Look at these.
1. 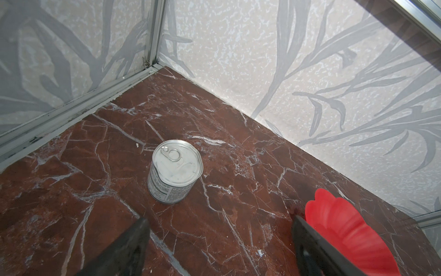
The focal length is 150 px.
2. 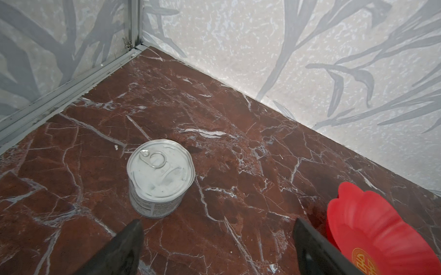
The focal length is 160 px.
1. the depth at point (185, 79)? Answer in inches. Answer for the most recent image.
~15.9 inches
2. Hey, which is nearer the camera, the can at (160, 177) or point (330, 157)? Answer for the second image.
the can at (160, 177)
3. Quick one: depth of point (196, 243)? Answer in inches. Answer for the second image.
~8.6 inches
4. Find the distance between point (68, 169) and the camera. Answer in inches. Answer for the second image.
~8.2 inches
